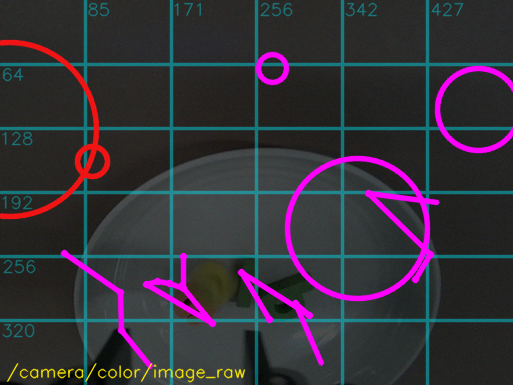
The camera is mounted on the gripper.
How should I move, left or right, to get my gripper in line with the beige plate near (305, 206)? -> right
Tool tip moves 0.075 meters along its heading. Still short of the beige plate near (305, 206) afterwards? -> no
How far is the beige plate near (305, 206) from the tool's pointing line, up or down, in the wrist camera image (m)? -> up: 0.061
